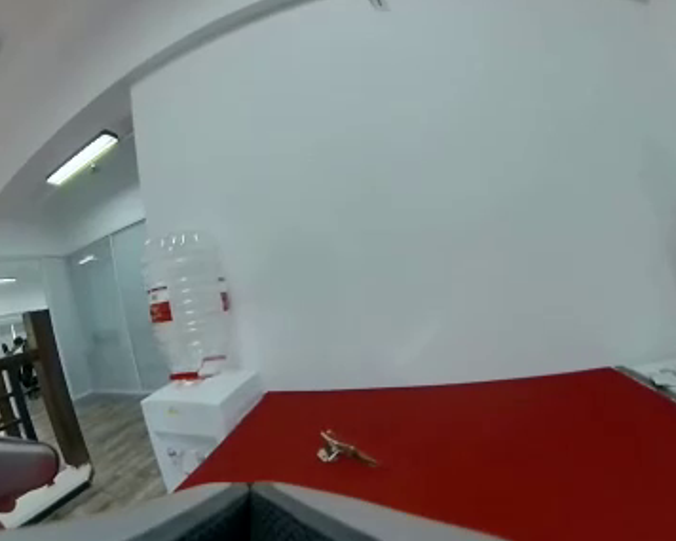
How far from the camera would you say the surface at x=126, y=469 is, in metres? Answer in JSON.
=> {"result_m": 1.396}
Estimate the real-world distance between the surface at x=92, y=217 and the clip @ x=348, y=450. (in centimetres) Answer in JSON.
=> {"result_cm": 432.2}
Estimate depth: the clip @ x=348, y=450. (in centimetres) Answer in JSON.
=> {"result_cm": 51.1}
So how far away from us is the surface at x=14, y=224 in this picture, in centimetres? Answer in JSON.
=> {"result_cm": 246.5}
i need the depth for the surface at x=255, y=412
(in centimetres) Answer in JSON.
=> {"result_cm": 74.2}
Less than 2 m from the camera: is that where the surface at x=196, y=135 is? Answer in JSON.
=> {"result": true}
